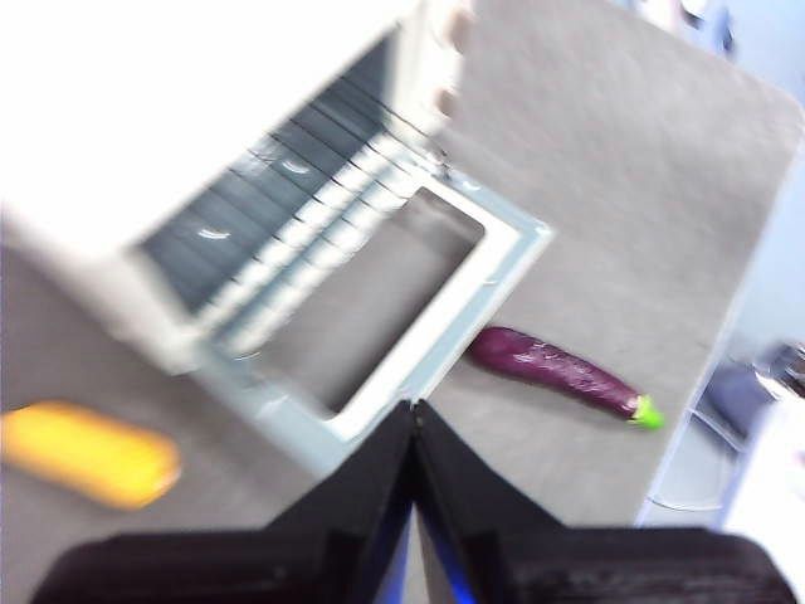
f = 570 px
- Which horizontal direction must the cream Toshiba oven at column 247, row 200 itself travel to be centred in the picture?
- Right.
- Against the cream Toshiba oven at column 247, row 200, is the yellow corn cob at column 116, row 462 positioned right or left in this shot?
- Left.
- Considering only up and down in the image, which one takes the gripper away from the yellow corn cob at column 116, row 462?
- Up.
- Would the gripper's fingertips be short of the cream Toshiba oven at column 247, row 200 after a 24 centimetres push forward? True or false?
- True.
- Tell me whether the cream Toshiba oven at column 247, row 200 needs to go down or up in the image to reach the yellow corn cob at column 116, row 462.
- Down.
